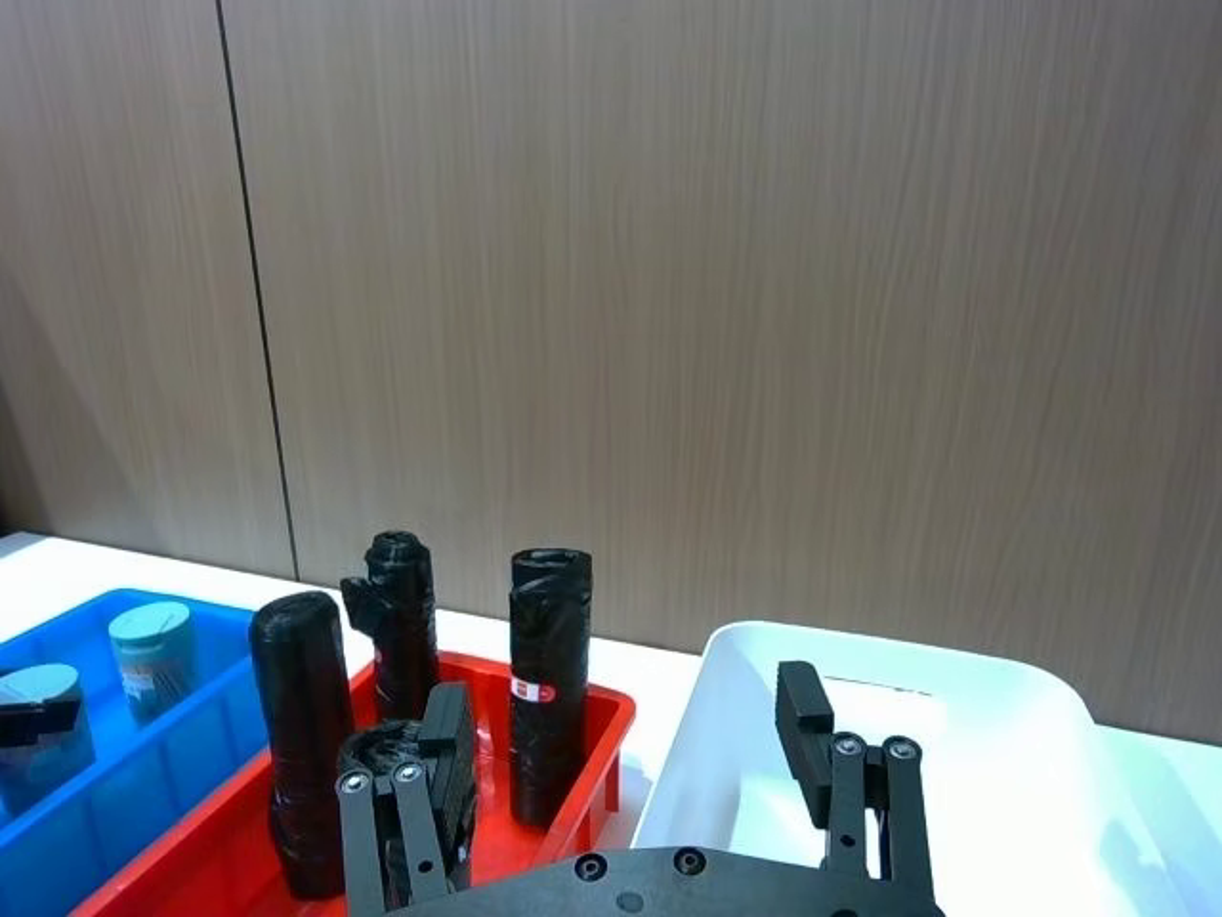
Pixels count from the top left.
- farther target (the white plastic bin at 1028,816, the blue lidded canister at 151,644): the blue lidded canister
